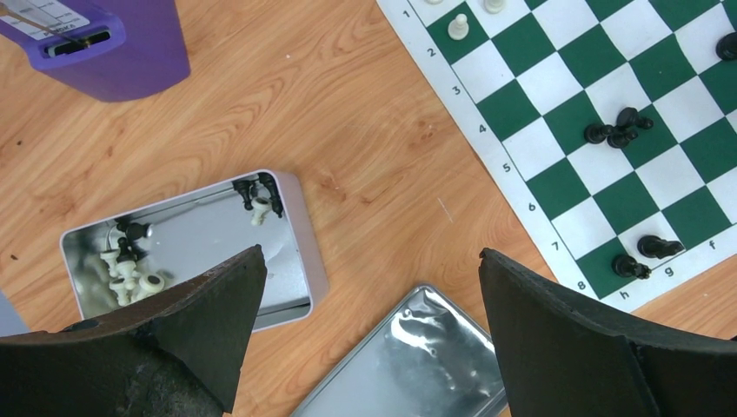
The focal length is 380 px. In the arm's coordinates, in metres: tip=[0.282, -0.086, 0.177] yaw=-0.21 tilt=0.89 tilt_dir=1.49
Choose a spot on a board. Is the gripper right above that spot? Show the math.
Board: pixel (559, 61)
Spot straight below the gripper: (402, 231)
Offset right in the picture ≈ 0.121 m
Offset up in the picture ≈ 0.135 m
Picture right, in the arm's axes = (cos(yaw), sin(yaw)) = (cos(-0.21), sin(-0.21)) = (0.978, -0.208)
Picture up, in the arm's axes = (-sin(yaw), cos(yaw)) = (0.208, 0.978)
Move = offset right * picture right + offset up * picture up = 0.121 * (0.978, -0.208) + 0.135 * (0.208, 0.978) = (0.146, 0.107) m
New position = tip + move = (0.282, -0.086) + (0.146, 0.107) = (0.428, 0.021) m
Length of the move = sqrt(0.146^2 + 0.107^2) = 0.181 m
Lined up (within 0.02 m)? 0.181 >= 0.02, so no
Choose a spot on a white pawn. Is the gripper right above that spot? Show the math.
White pawn: pixel (459, 25)
Spot straight below the gripper: (402, 231)
Offset right in the picture ≈ 0.043 m
Offset up in the picture ≈ 0.161 m
Picture right, in the arm's axes = (cos(yaw), sin(yaw)) = (cos(-0.21), sin(-0.21)) = (0.978, -0.208)
Picture up, in the arm's axes = (-sin(yaw), cos(yaw)) = (0.208, 0.978)
Move = offset right * picture right + offset up * picture up = 0.043 * (0.978, -0.208) + 0.161 * (0.208, 0.978) = (0.076, 0.149) m
New position = tip + move = (0.282, -0.086) + (0.076, 0.149) = (0.358, 0.063) m
Length of the move = sqrt(0.076^2 + 0.149^2) = 0.167 m
Lined up (within 0.02 m)? 0.167 >= 0.02, so no
